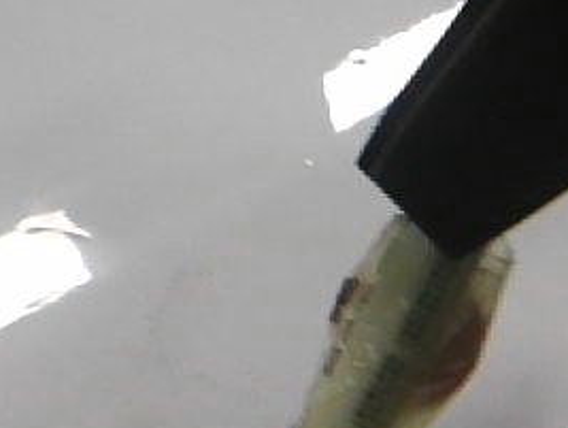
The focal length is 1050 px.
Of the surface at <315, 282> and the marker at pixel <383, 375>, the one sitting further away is the surface at <315, 282>.
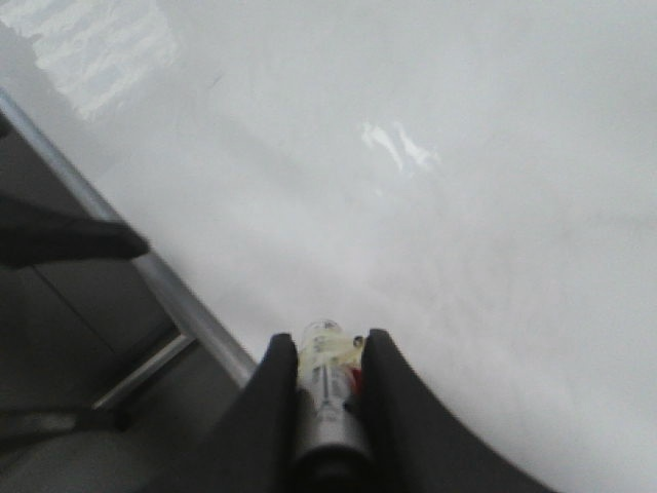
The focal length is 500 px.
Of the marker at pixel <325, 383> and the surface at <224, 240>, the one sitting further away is the surface at <224, 240>.
